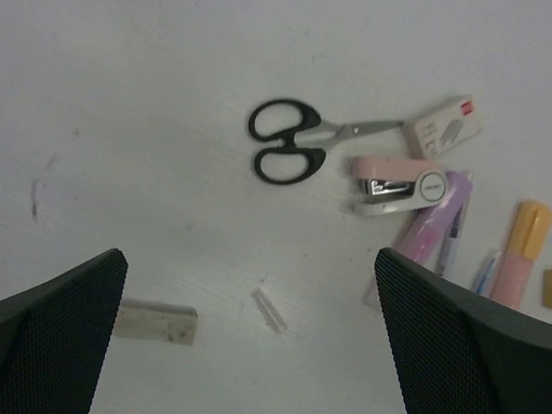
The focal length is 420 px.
Relative to the camera, the grey block eraser at pixel x=152, y=322 sits at a depth of 27.3 cm.
A string stretched from the grey block eraser at pixel x=152, y=322 to the spot at pixel x=509, y=197 would measure 29.2 cm.
From the lens, the spot at pixel x=420, y=302 is about 10.9 cm away.
